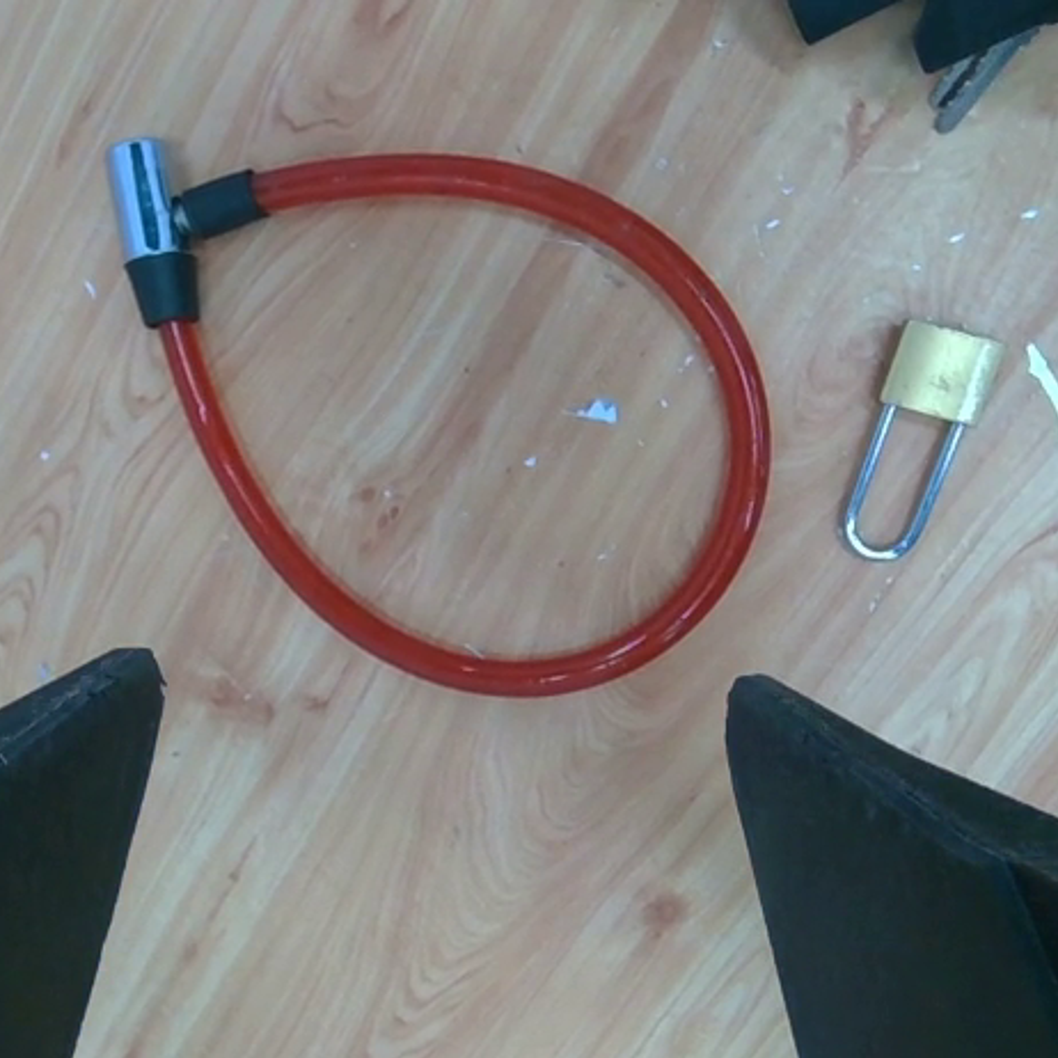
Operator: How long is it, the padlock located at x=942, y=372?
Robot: I'd put the padlock located at x=942, y=372 at 2.9 in.
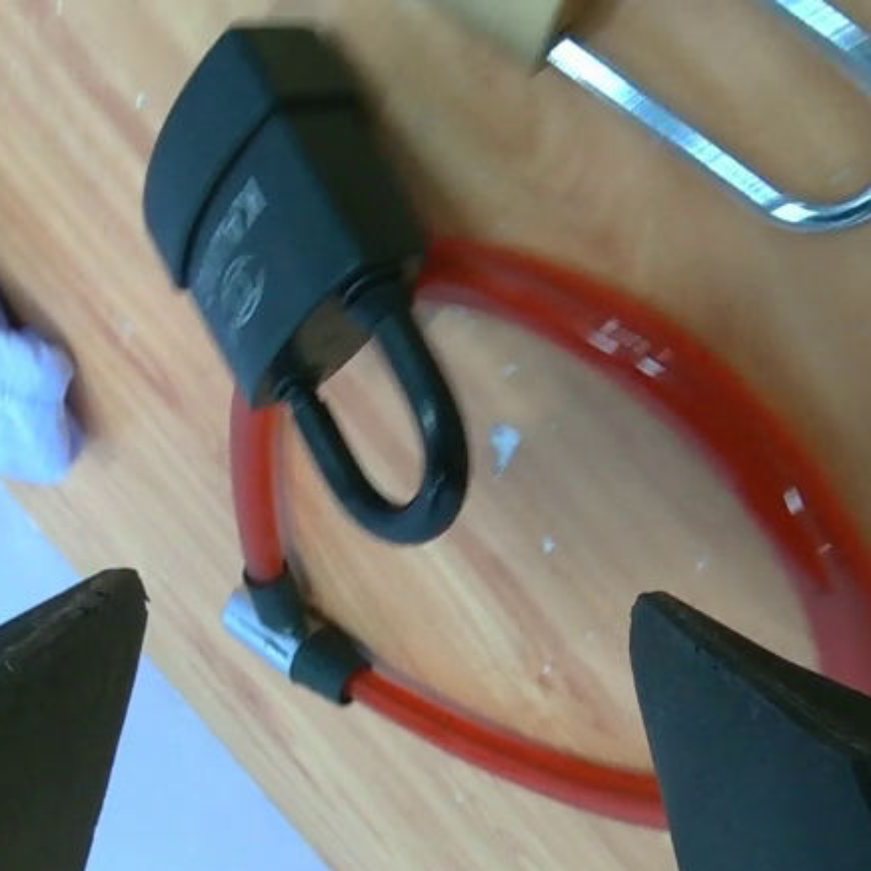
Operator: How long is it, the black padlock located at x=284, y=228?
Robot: I'd put the black padlock located at x=284, y=228 at 3.6 in.
